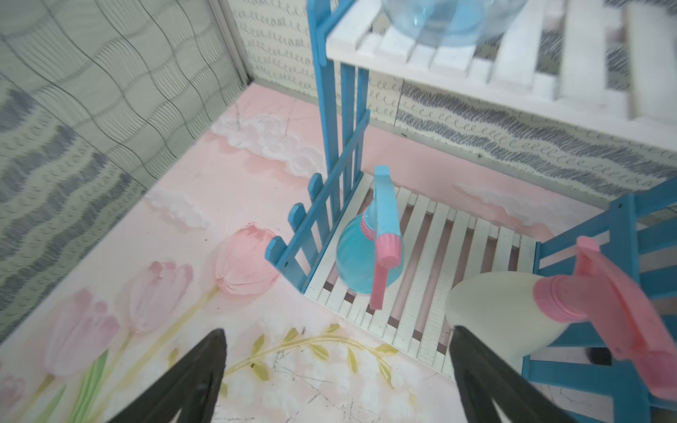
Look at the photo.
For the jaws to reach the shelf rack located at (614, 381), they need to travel 21.6 cm to the right, 10.7 cm down and 4.7 cm forward.
